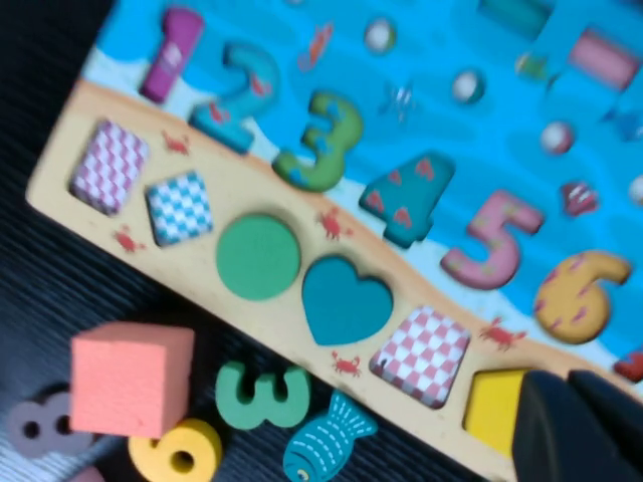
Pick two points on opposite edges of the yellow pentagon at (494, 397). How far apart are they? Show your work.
Real size ≈ 2.9 cm
Edges: (486, 444), (500, 371)
Size in the image = √((500 − 486)² + (444 − 371)²) = 74 px
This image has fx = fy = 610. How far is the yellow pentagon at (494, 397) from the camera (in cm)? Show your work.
Distance from the camera = focal length × real size ÷ size in the image = 610 × 2.9 ÷ 74 = 23.9 cm
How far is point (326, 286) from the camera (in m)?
0.24
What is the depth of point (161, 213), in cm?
25.3
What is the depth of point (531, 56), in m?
0.23
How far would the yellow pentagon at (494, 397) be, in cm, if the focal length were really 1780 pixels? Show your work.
Distance from the camera = focal length × real size ÷ size in the image = 1780 × 2.9 ÷ 74 = 69.8 cm
